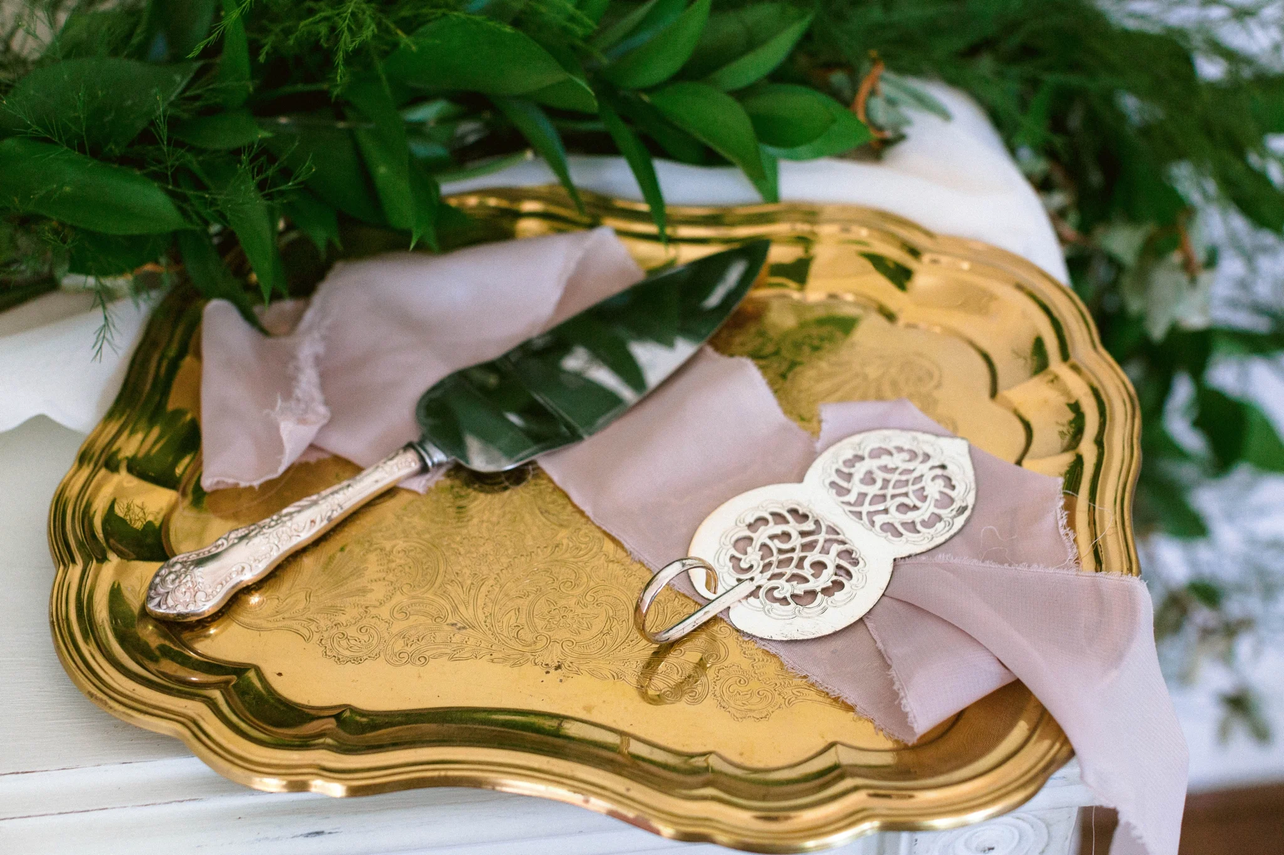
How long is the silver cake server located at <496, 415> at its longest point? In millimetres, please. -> 288
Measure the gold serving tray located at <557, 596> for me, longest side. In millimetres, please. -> 385
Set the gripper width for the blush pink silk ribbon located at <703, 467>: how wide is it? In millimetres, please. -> 82
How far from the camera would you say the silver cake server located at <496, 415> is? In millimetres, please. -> 518
